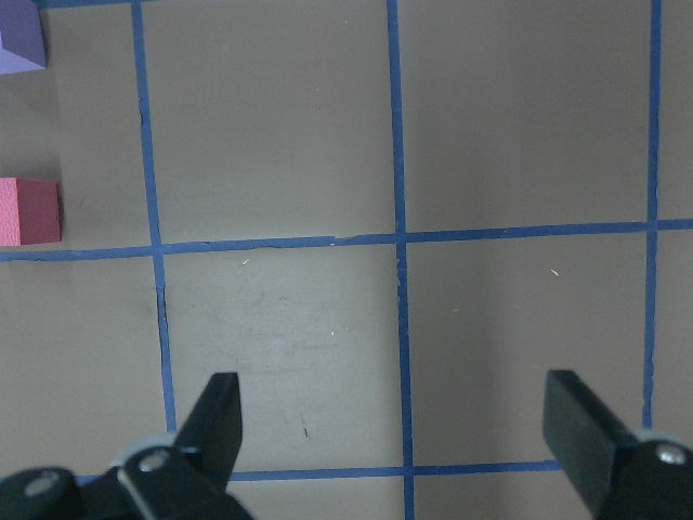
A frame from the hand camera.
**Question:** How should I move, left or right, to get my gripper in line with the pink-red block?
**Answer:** left

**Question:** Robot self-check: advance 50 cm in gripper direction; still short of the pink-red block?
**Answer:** no

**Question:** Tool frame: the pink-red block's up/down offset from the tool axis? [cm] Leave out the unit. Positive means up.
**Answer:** 1.8

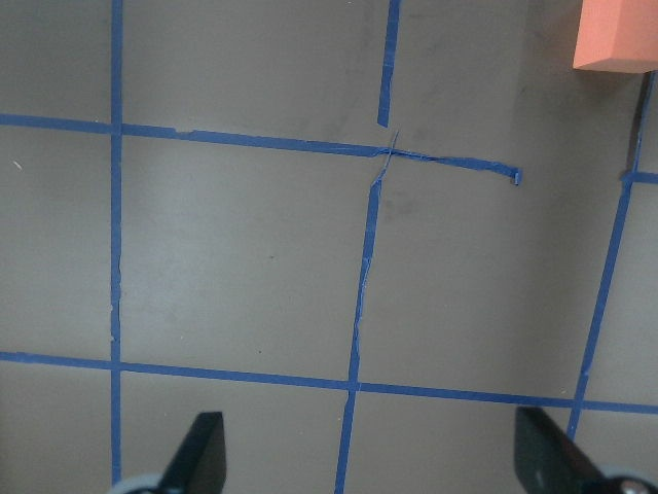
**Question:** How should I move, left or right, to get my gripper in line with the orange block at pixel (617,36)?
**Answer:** right

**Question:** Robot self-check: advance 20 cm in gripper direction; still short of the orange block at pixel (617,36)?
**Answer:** yes

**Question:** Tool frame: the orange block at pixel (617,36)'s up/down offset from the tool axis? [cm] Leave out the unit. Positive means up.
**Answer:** 20.1

